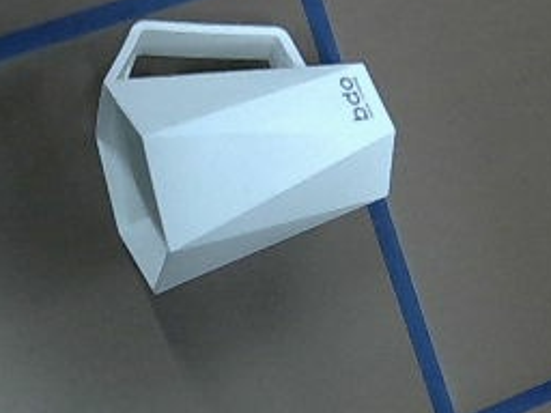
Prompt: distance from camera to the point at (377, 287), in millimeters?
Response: approx. 472 mm

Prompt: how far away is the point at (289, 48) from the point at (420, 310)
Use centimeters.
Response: approx. 14.2 cm

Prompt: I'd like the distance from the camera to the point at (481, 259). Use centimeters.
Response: approx. 48.8 cm

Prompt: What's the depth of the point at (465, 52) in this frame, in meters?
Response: approx. 0.485 m

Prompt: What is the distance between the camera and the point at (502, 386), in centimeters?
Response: approx. 49.3 cm

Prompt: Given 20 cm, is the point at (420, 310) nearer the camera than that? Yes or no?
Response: no

